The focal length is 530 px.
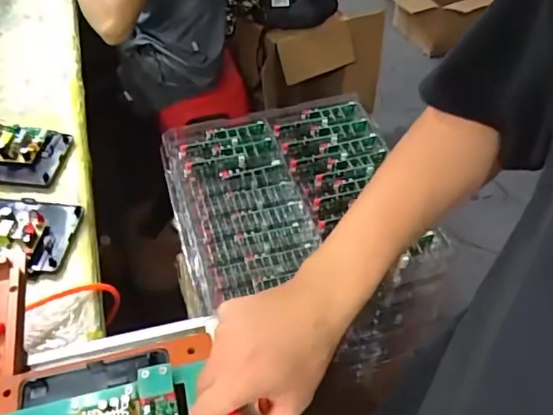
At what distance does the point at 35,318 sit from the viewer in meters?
0.720

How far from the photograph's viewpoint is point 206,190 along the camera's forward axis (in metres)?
0.873

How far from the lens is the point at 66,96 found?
1055mm

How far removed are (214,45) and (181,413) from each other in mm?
1165

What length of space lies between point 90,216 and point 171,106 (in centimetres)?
69.9

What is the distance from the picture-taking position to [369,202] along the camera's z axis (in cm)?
43.3

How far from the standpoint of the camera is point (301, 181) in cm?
92.1

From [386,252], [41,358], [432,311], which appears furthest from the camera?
[432,311]

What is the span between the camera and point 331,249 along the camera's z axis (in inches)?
16.52

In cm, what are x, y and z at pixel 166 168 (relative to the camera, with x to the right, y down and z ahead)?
(-18.7, -6.6, 89.8)

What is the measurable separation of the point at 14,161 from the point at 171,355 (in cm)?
57.4

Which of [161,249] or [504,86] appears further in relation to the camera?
[161,249]

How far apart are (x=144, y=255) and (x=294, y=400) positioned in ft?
3.538

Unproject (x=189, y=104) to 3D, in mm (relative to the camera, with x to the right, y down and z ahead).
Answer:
(-245, -291, 1495)

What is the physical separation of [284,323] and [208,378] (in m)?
0.070

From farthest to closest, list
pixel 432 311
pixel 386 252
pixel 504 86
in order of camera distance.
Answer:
pixel 432 311 → pixel 386 252 → pixel 504 86

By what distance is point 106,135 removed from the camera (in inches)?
53.32

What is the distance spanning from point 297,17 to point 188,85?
369mm

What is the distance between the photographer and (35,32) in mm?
1154

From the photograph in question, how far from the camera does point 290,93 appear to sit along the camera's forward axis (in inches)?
60.20

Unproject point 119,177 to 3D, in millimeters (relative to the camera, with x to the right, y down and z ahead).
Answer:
(-424, -81, 1425)

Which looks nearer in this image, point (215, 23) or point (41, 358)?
point (41, 358)

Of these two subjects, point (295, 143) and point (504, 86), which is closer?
point (504, 86)
